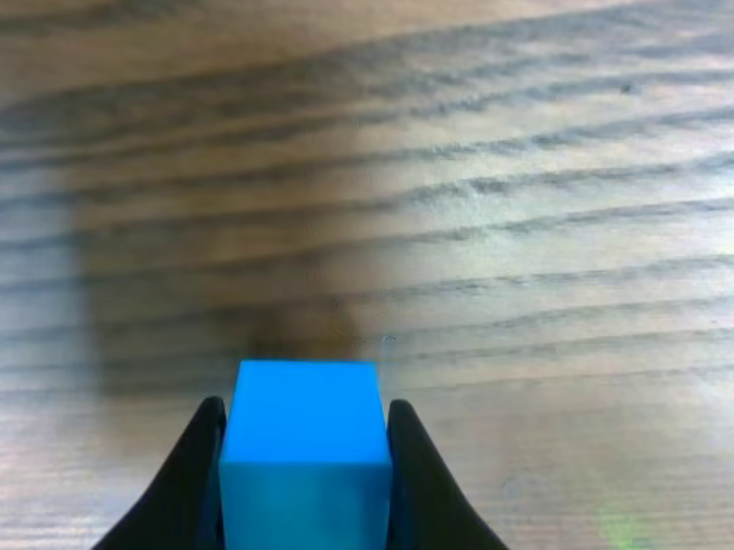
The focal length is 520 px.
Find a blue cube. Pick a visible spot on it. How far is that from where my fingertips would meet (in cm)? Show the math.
Where the fingertips would meet: at (304, 430), depth ≈ 9.9 cm
Blue cube: at (307, 461), depth ≈ 7.3 cm
Ahead = object depth - fingertip depth = 7.3 - 9.9 = -2.6 cm
Right of the fingertips ≈ 0.0 cm
Down from the fingertips ≈ -0.4 cm
Total distance = √(ahead² + right² + down²) = √((-2.6)² + 0.0² + (-0.4)²) = 2.6 cm
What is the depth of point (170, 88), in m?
0.09
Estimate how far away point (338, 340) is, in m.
0.11
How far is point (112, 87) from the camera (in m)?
0.08
